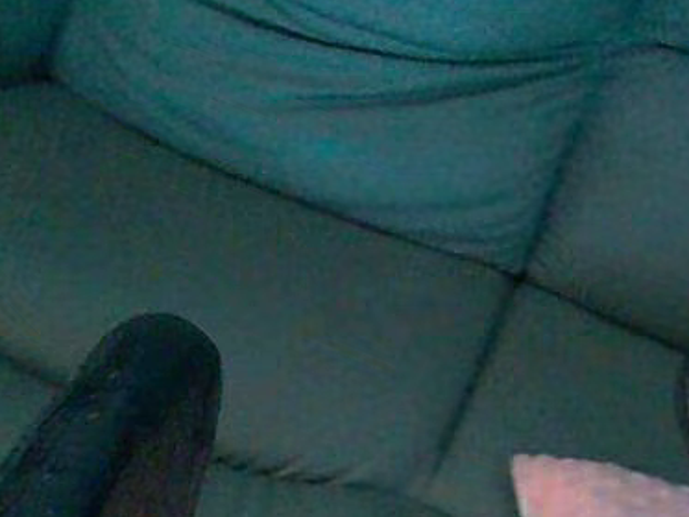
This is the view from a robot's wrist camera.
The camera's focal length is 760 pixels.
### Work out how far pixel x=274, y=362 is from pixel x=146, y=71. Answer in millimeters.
334 millimeters

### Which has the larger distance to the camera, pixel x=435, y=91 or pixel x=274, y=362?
pixel x=435, y=91

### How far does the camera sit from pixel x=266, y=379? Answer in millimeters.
551 millimeters

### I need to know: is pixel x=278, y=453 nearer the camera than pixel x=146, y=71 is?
yes

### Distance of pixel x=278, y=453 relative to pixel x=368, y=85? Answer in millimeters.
328 millimeters

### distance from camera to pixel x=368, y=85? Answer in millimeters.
666 millimeters

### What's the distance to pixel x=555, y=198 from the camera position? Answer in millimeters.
676 millimeters

